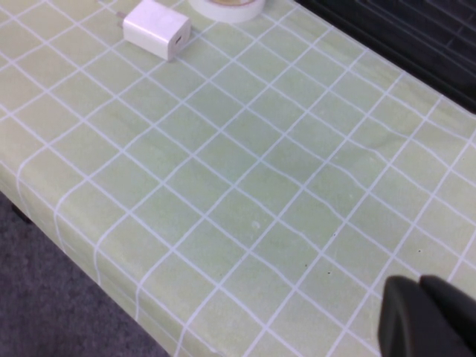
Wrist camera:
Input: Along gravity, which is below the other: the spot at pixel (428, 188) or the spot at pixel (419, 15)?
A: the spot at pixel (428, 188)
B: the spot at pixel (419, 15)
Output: A: the spot at pixel (428, 188)
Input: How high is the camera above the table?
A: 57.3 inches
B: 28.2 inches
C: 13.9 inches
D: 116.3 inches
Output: C: 13.9 inches
